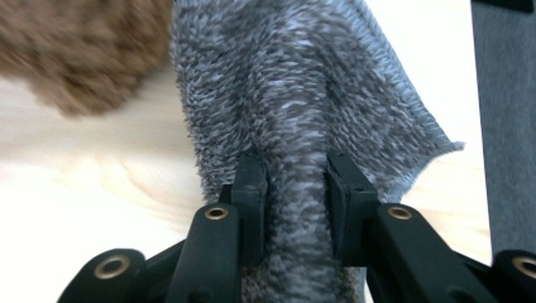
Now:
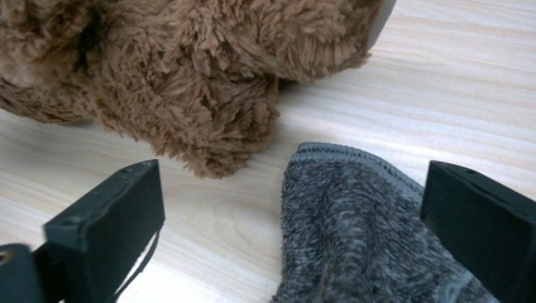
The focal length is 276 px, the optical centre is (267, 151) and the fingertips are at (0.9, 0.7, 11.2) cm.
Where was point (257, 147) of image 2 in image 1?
[144, 61]
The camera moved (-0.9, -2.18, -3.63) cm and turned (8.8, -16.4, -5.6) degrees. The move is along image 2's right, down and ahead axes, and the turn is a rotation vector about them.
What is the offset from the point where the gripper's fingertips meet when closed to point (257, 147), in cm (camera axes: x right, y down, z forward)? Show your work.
In image 1: (144, 61)
Lens distortion: small
Without the rotation = (144, 61) rotated by (-8.8, 16.4, 5.6) degrees = (239, 104)
Disparity in y = 104 − 147 = -43 px
Pixels from centre = 104 − 151 = -47 px
Depth = (focal length × move down − pixels from centre × move ahead) / disparity = (276 × (-2.18) − (-47) × (-3.63)) / (-43) = (-601.68 − 170.61) / (-43) = -772.29 / (-43) = 18.0 cm
Right of the camera = (x − centre x) × depth / focal length = (257 − 267) × 18.0 / 276 = -0.7 cm
Down from the camera = (y − centre y) × depth / focal length = (147 − 151) × 18.0 / 276 = -0.3 cm
From the fingertips = (right, down, depth) − fingertips = (-0.7, -0.3, 18.0) − (0.9, 0.7, 11.2) = (-1.6, -1.0, 6.8) cm
Between the fingers? no
